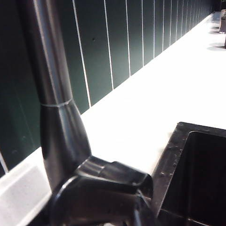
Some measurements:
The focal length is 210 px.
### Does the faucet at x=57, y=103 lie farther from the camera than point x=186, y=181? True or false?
False

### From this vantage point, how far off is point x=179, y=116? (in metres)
0.411 metres

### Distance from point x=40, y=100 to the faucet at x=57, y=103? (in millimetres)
14 millimetres

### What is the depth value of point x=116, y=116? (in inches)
16.2 inches

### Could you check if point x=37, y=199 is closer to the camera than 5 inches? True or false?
False

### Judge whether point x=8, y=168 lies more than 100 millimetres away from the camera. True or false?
True

